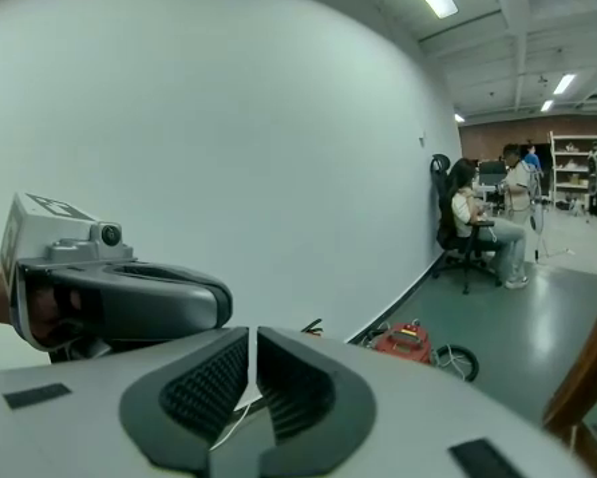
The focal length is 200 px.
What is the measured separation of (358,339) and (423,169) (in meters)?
1.46

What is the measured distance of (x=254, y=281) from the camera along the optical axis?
754 millimetres

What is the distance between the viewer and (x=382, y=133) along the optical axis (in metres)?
1.18

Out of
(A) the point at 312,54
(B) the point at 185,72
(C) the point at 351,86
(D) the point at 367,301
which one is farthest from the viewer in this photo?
(D) the point at 367,301

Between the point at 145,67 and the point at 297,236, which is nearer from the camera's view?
the point at 145,67

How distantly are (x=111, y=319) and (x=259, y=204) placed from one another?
26.78 inches

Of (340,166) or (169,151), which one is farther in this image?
(340,166)

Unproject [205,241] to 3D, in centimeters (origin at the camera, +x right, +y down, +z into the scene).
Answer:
(-30.3, 1.1, 61.2)

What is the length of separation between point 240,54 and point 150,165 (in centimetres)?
56.0

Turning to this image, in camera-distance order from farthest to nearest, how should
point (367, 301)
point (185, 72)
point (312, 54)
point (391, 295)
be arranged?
point (391, 295) > point (367, 301) > point (312, 54) > point (185, 72)

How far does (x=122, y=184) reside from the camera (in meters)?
0.42

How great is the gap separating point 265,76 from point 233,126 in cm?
27.8

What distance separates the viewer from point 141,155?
17.51 inches

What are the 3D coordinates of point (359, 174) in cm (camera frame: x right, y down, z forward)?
(33.4, -33.7, 106.3)

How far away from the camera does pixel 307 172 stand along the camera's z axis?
838 mm

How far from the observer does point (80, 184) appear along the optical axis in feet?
1.13

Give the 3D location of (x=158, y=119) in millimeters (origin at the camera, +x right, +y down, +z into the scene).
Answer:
(-410, -369, 456)

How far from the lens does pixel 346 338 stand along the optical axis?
1208 mm

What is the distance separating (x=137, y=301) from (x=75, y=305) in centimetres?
3.7

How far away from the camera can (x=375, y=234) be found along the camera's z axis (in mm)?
1224

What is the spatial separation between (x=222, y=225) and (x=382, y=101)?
1306 mm

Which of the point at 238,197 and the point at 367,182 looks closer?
the point at 238,197

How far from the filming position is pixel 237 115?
2.017ft
